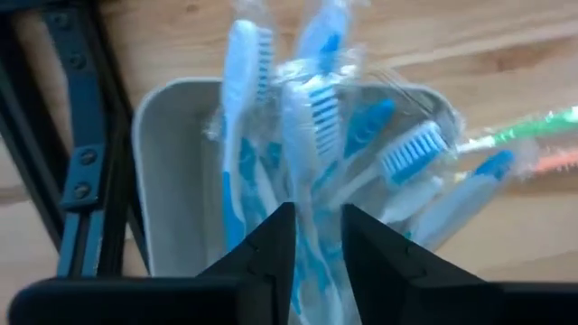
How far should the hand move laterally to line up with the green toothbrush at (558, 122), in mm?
Right by 187 millimeters
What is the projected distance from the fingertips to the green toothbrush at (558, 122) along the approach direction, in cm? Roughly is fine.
12 centimeters
